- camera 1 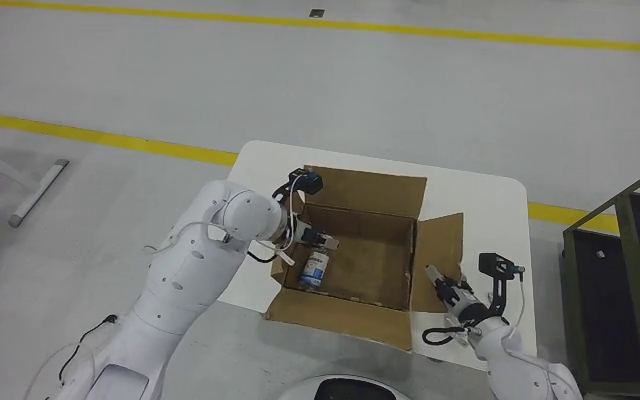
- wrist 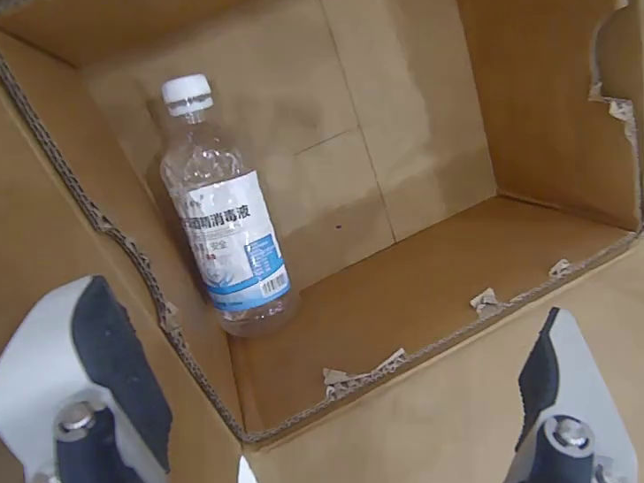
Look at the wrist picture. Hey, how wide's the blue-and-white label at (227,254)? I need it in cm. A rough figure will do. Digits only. 6
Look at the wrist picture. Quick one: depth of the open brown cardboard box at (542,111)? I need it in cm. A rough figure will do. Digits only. 31
